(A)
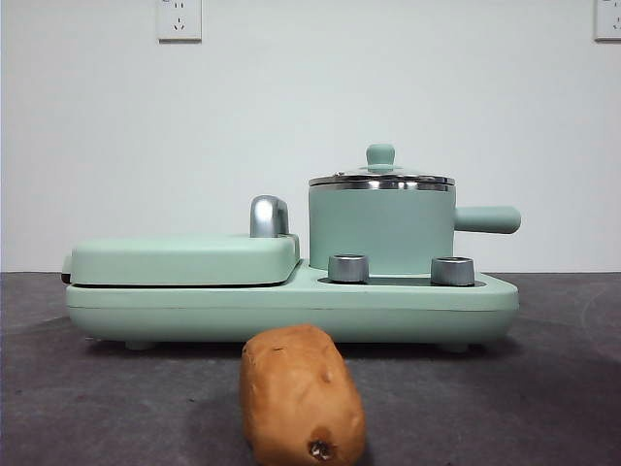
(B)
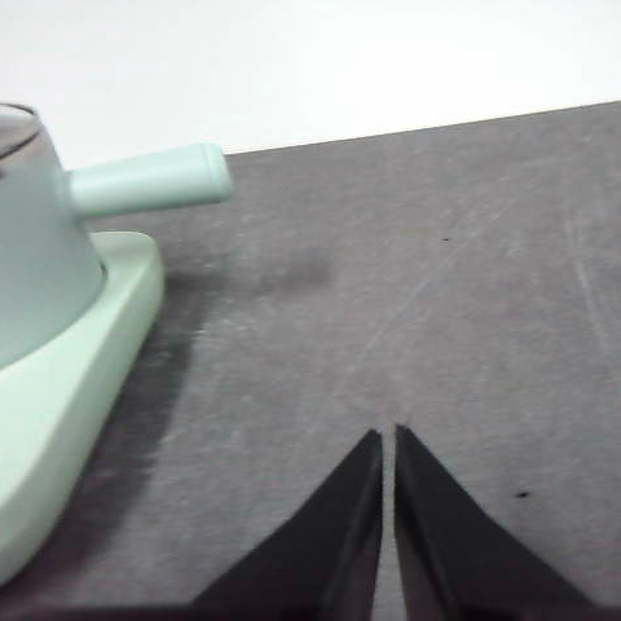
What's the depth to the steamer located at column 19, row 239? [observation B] 27.1 centimeters.
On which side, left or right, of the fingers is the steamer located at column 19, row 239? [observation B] Left.
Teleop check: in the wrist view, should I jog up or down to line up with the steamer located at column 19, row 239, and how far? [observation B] 0.4 centimeters up.
